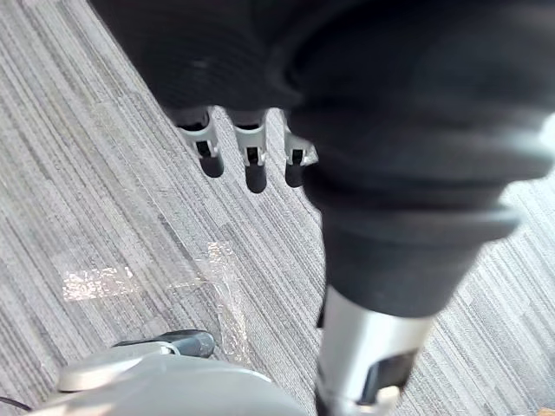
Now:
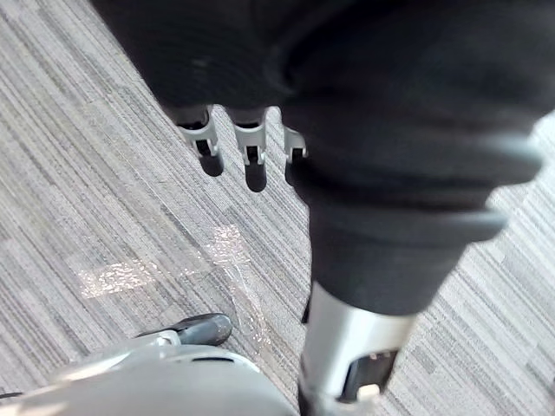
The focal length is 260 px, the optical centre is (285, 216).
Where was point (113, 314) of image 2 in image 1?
[93, 320]
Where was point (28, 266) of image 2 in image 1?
[9, 261]
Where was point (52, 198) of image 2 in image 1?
[46, 193]
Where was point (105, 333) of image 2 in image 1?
[83, 339]
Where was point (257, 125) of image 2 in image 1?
on the gripper
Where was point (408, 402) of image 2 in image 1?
out of view
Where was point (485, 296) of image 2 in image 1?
[452, 333]
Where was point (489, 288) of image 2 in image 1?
[456, 326]
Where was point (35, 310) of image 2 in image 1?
[10, 309]
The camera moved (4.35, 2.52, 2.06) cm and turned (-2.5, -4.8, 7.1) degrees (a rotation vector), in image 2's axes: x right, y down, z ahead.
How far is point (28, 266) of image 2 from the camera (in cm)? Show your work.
Same point in image 1: (9, 261)
Lens distortion: small
With the camera's turn undone = (9, 261) rotated by (2.5, 4.8, -7.1) degrees = (60, 276)
Shift in x = 60 − 28 = 32 px
Pixels from centre = 60 − 285 = -225 px
Depth = (focal length × move right − pixels from centre × move ahead) / shift = (260 × 4.35 − (-225) × 2.06) / 32 = (1131 − (-463.5)) / 32 = 1594.5 / 32 = 49.8 cm
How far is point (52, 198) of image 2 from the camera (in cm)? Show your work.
Same point in image 1: (46, 193)
Lens distortion: small
With the camera's turn undone = (46, 193) rotated by (2.5, 4.8, -7.1) degrees = (81, 210)
Shift in x = 81 − 52 = 29 px
Pixels from centre = 81 − 285 = -204 px
Depth = (focal length × move right − pixels from centre × move ahead) / shift = (260 × 4.35 − (-204) × 2.06) / 29 = (1131 − (-420.24)) / 29 = 1551.24 / 29 = 53.5 cm
